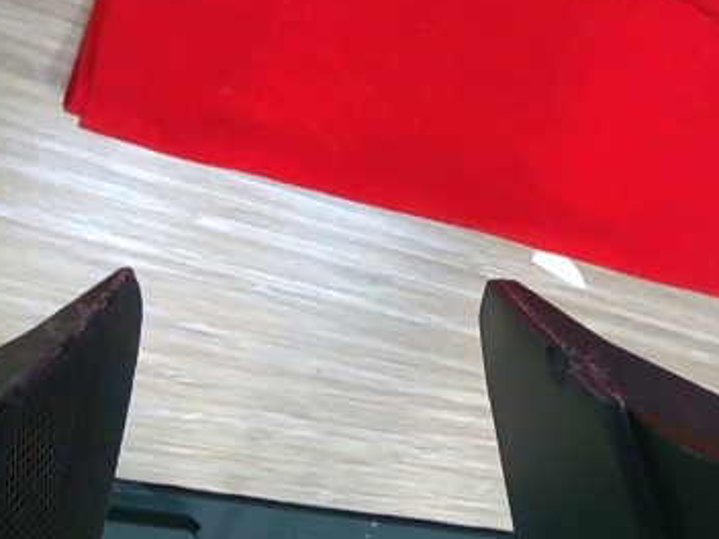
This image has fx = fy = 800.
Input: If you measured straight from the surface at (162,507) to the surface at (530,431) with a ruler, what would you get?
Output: distance from the surface at (162,507) to the surface at (530,431) is roughly 26.8 centimetres
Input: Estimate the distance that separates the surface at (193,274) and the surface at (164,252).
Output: The actual distance between the surface at (193,274) and the surface at (164,252) is close to 1.5 centimetres.
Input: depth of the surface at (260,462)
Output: Looking through the camera, the surface at (260,462) is about 35.9 centimetres away.
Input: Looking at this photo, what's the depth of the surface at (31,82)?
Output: Relative to the camera, the surface at (31,82) sits at a depth of 25.9 centimetres.
